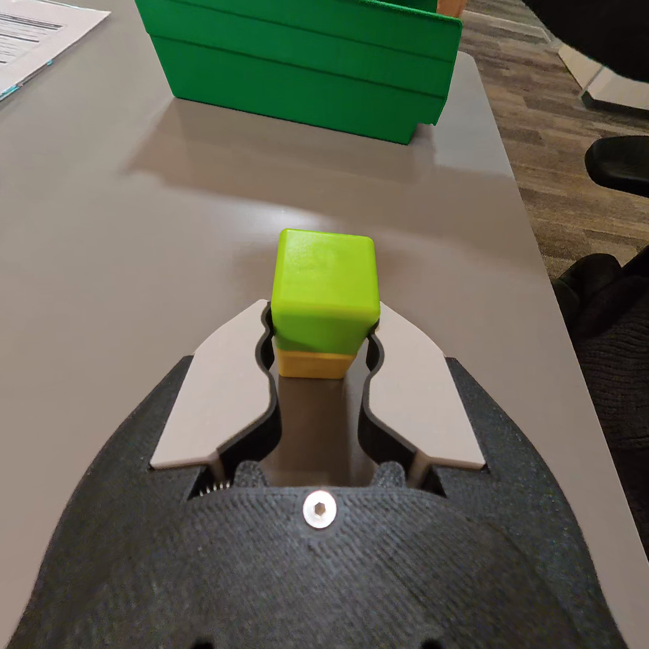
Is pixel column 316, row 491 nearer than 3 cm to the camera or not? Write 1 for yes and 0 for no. 0
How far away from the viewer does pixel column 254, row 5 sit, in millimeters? 223 mm
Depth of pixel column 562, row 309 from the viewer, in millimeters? 297 mm
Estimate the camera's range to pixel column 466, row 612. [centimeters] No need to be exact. 4 cm
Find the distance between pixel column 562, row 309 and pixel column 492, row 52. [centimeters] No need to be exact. 351 cm
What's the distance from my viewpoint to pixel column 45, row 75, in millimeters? 289 mm
